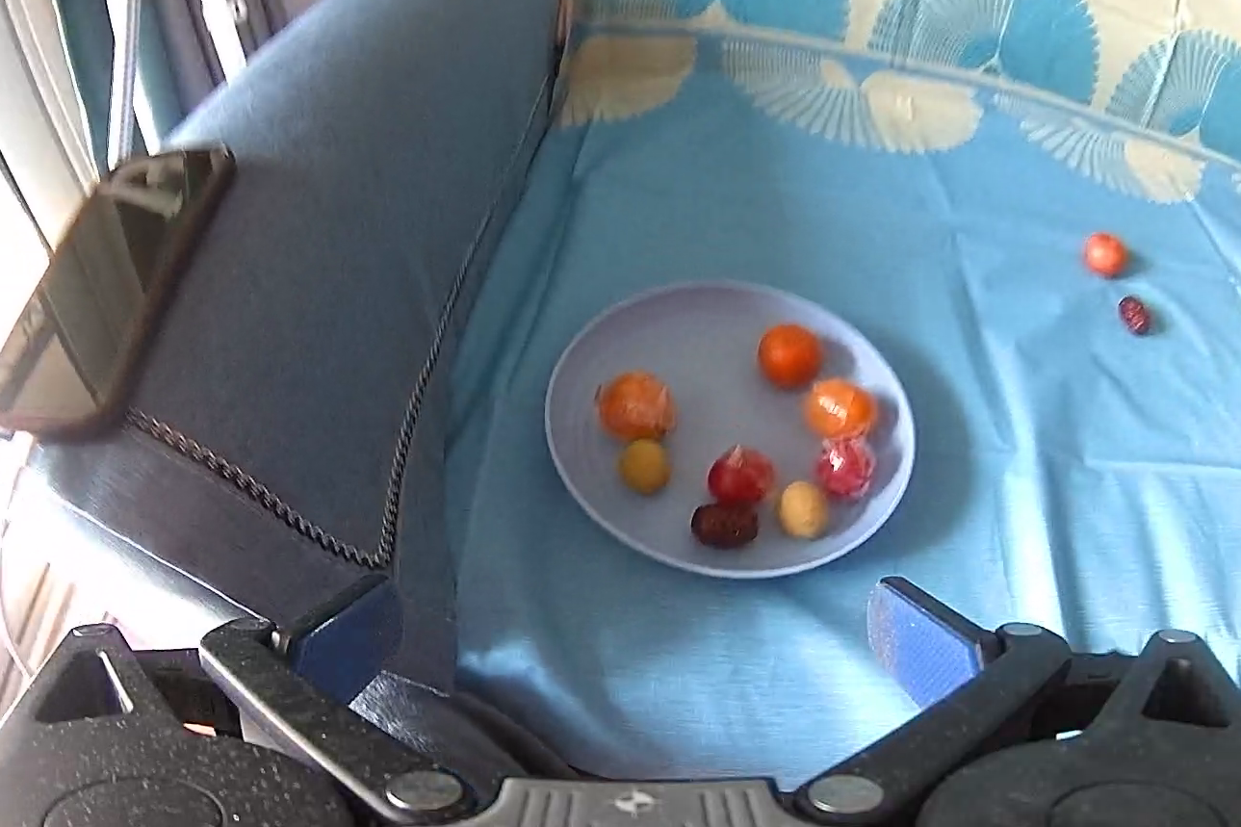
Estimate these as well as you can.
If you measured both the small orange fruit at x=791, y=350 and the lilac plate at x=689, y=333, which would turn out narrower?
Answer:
The small orange fruit.
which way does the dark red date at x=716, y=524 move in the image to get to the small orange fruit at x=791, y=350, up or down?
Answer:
Up.
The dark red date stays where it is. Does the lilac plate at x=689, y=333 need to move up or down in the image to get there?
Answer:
Down.
